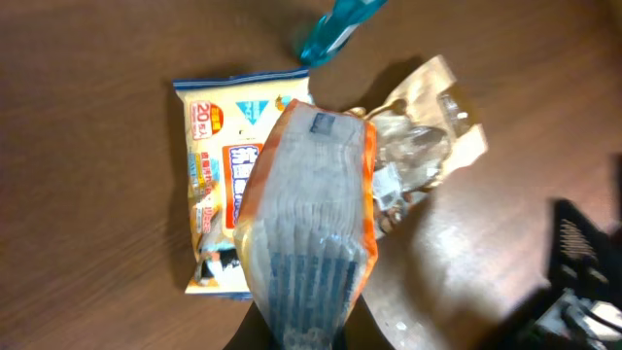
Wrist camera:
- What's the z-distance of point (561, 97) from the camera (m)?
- 0.546 m.
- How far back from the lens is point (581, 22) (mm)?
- 587 mm.
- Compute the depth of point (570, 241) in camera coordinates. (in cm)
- 27.5 cm.
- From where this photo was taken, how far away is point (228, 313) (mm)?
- 333 mm.
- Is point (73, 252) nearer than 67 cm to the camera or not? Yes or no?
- Yes.
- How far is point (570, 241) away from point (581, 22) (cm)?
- 54.3 cm.
